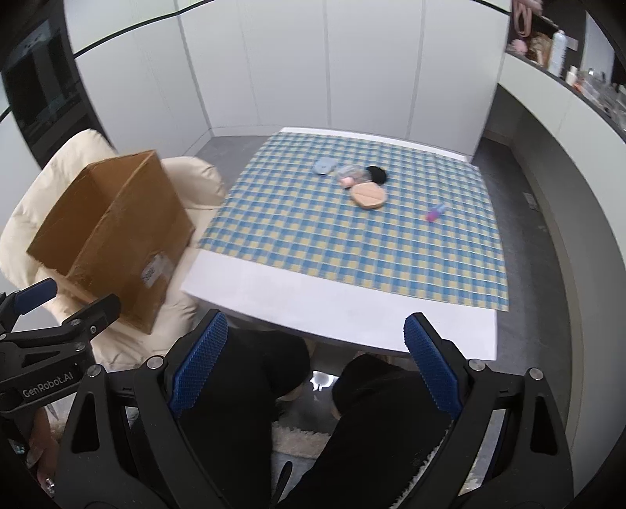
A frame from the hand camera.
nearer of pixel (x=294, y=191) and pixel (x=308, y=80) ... pixel (x=294, y=191)
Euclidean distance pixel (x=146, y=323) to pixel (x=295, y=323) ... 29 centimeters
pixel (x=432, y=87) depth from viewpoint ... 93 centimeters
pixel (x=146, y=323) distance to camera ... 36 centimeters
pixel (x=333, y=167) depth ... 52 centimeters
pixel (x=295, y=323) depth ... 34 centimeters
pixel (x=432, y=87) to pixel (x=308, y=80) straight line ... 67 centimeters
